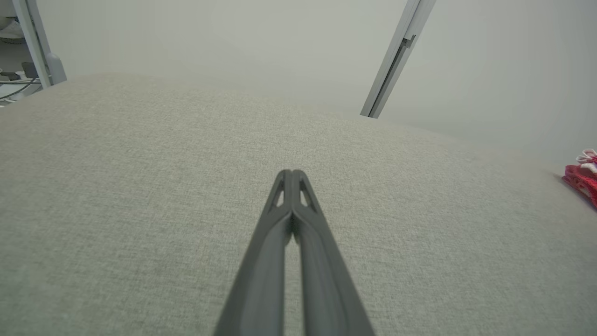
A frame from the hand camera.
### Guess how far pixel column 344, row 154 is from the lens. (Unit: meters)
0.295 meters

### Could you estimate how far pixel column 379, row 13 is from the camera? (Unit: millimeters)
598 millimeters

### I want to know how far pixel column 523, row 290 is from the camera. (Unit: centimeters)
19.1 centimeters

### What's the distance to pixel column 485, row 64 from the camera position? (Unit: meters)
0.662 meters

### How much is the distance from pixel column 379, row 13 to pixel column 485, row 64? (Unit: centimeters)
36.4 centimeters

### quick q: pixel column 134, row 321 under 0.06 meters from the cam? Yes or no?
no

